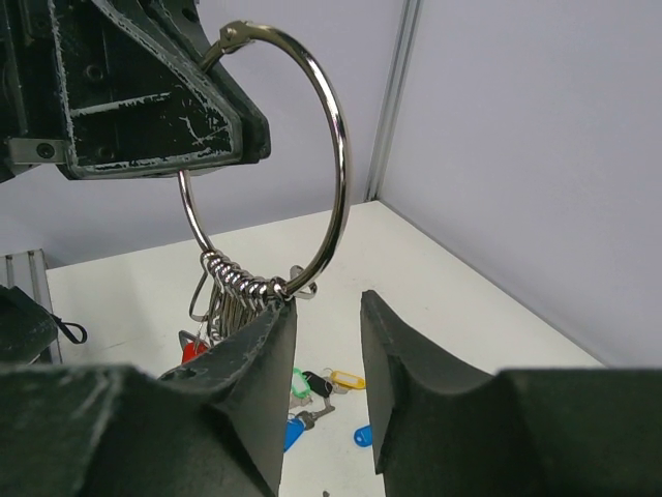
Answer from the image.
1. From this vantage point, how far off is the surface at 137,283, in centimeters?
64.8 centimeters.
2. From this vantage point, how far off is the surface at 529,115, in centimeters?
67.6 centimeters.
3. From this vantage point, how far off is the surface at 256,339, in centimeters?
9.6 centimeters.
